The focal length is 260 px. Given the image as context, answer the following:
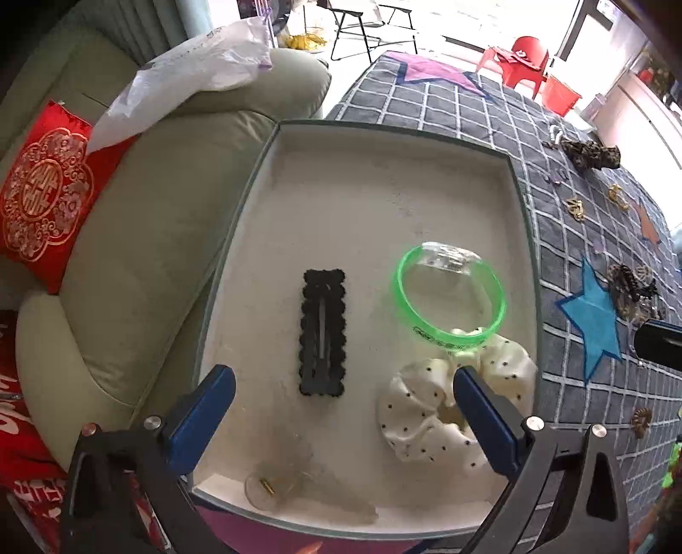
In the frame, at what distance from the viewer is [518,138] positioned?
0.787ft

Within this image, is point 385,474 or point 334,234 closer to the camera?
point 385,474

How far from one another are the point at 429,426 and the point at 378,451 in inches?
1.60

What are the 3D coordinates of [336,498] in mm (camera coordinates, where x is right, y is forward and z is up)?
(-5, 132, -134)

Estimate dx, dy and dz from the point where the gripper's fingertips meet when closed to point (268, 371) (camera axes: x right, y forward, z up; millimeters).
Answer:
(-48, 27, -17)

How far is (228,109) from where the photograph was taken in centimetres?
36.2

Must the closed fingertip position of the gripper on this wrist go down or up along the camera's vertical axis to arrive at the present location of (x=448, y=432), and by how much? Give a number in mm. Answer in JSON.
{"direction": "down", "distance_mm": 40}

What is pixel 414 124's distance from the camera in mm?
234

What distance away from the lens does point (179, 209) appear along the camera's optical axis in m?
0.323

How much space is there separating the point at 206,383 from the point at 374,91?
0.342 metres

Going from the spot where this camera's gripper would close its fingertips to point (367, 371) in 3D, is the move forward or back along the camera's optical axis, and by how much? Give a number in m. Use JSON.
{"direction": "forward", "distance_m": 0.028}

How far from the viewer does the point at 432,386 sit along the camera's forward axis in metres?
0.132

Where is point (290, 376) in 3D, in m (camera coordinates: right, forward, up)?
(-0.034, 0.157, -0.054)

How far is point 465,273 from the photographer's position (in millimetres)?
177

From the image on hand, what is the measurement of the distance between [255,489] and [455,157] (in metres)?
0.294

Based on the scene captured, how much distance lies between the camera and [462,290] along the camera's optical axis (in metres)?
0.175

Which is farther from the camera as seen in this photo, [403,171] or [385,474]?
[403,171]

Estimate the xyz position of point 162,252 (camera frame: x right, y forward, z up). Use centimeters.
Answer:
(-26.2, 31.3, 5.5)

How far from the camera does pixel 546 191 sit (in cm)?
21.3

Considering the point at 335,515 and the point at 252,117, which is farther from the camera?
the point at 252,117

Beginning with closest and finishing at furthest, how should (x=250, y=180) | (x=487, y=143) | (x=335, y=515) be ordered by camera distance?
(x=335, y=515)
(x=250, y=180)
(x=487, y=143)

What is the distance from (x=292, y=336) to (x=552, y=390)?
21.0 cm

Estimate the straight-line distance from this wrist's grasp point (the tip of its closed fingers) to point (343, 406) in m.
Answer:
0.042

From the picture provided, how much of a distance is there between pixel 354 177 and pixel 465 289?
12.5 centimetres

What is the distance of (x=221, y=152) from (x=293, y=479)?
0.429m

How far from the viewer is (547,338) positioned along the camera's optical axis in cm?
16.6

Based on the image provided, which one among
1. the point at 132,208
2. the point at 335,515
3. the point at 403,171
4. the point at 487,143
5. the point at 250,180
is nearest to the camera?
the point at 335,515
